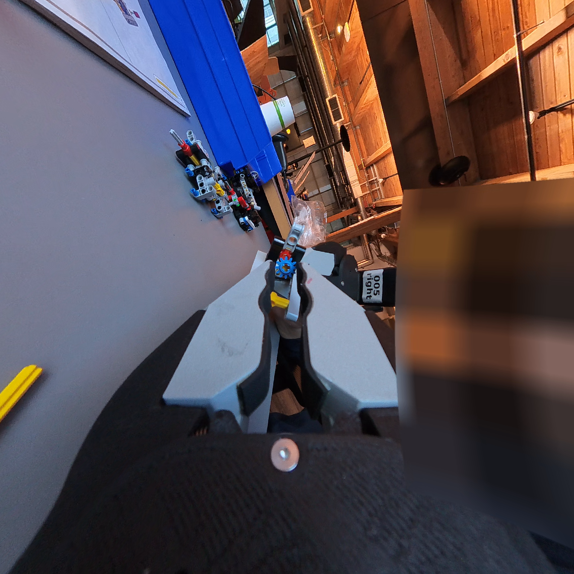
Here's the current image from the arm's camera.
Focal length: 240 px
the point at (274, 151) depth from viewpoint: 57.9 cm.
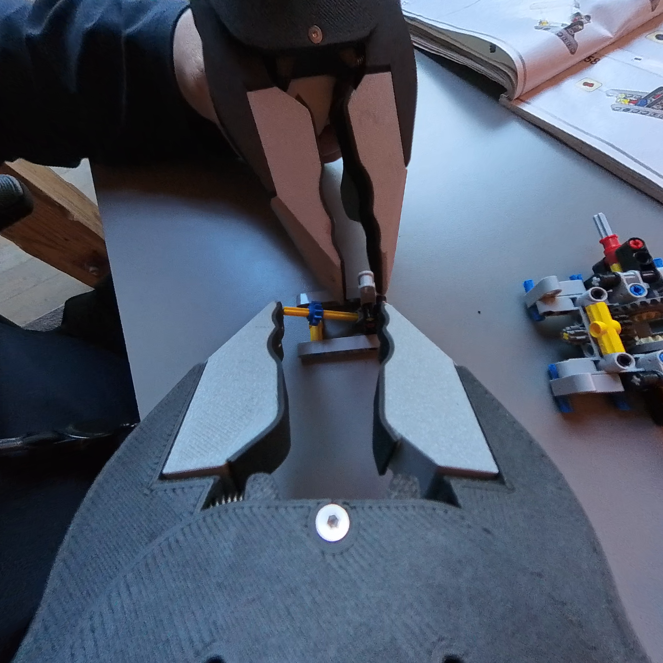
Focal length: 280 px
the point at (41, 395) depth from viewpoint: 19.4 cm.
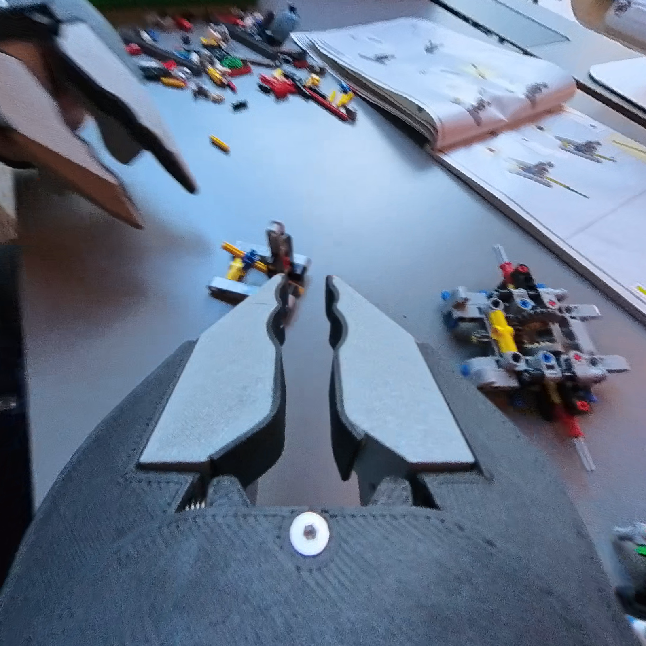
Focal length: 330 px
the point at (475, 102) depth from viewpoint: 30.0 cm.
